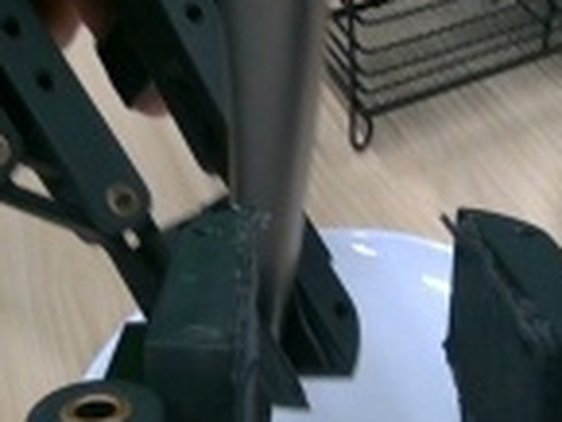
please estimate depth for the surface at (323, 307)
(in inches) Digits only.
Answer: 5.9
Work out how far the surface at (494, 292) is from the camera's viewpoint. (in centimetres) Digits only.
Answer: 8.4
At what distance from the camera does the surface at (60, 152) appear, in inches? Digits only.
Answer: 5.5
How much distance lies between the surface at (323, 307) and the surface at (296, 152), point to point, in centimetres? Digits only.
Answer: 4.4
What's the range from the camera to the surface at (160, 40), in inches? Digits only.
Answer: 6.5
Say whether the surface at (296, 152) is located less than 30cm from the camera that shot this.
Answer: Yes.
